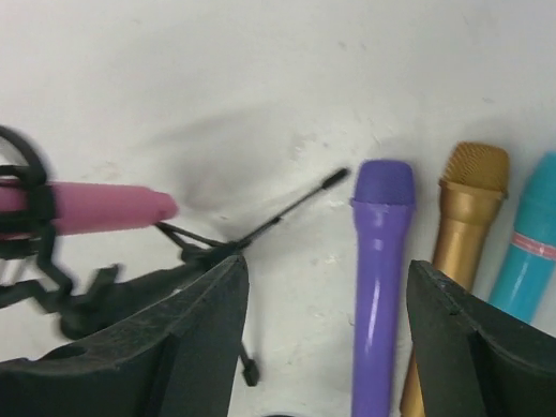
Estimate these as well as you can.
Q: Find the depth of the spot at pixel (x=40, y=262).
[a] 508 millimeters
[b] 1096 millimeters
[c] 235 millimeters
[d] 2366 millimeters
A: [c] 235 millimeters
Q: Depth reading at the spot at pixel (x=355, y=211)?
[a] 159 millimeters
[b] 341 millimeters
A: [b] 341 millimeters
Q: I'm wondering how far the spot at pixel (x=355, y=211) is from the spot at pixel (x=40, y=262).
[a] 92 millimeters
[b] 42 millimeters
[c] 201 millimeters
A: [c] 201 millimeters
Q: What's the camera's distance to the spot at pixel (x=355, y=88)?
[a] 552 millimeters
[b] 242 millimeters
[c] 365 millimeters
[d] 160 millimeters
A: [c] 365 millimeters
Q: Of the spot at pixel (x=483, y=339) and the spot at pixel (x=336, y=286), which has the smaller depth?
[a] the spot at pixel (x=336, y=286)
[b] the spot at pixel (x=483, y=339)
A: [b] the spot at pixel (x=483, y=339)
